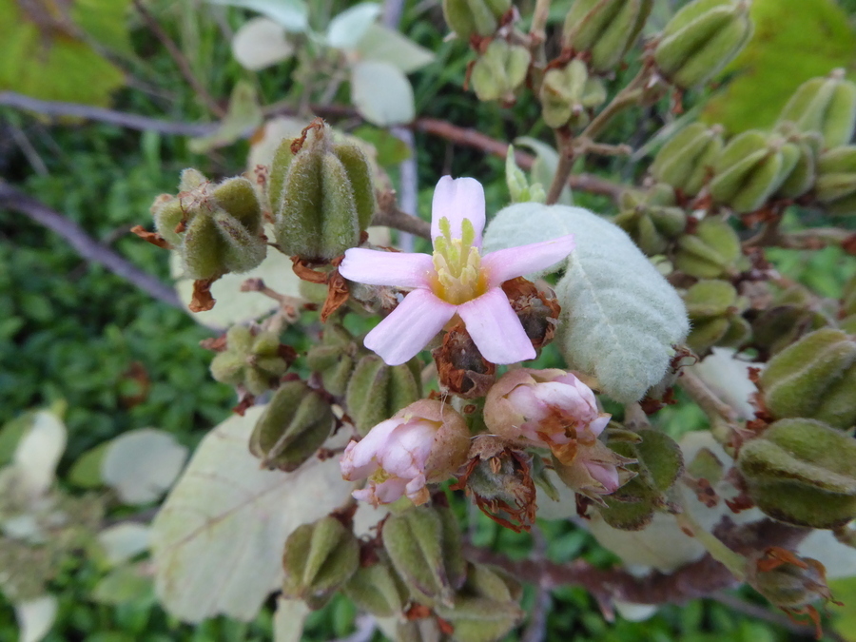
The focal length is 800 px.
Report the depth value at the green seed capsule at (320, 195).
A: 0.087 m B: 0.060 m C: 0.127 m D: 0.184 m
A

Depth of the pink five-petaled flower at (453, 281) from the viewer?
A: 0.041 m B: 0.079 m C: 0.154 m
B

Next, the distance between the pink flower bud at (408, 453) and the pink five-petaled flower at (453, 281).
0.017 m.

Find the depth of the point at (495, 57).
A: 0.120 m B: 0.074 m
A

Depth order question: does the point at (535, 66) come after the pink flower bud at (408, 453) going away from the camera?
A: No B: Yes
B

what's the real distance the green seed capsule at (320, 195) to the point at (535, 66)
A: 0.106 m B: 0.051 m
B

